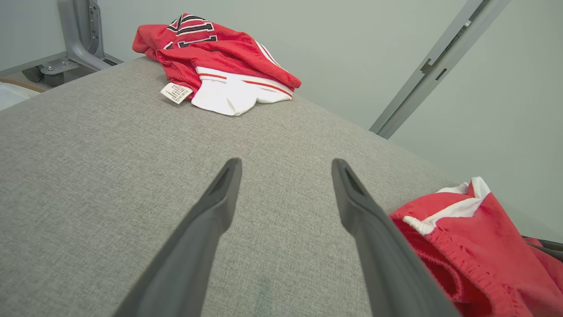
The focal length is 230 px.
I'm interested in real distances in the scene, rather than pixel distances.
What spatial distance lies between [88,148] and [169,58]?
156 millimetres

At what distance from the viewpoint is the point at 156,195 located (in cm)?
18.5

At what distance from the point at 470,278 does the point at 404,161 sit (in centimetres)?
23.6

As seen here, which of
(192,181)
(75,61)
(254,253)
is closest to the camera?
(254,253)

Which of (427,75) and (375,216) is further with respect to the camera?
(427,75)

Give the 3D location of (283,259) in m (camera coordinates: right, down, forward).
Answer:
(0.002, 0.083, 0.187)

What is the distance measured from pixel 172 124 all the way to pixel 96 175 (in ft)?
0.29

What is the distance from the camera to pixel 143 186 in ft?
0.61

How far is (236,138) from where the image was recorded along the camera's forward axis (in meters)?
0.26

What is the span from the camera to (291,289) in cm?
17.4

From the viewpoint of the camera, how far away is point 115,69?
303 millimetres

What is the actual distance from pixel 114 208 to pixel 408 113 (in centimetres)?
75.3

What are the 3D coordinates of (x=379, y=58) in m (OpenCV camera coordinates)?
(0.272, -0.275, 0.611)

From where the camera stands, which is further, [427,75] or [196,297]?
[427,75]

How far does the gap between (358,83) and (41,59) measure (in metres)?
0.94

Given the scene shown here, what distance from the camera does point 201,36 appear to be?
0.33 metres

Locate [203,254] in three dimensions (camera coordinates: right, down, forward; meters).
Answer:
(-0.023, 0.029, 0.068)

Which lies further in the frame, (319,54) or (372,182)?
(319,54)

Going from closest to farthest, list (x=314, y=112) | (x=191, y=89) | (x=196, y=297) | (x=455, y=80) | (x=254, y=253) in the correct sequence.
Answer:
(x=196, y=297) < (x=254, y=253) < (x=191, y=89) < (x=314, y=112) < (x=455, y=80)

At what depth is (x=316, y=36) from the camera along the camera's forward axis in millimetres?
612

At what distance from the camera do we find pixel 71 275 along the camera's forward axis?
13.4 centimetres

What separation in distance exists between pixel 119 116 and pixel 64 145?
5.6 centimetres

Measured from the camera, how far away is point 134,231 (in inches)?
6.39
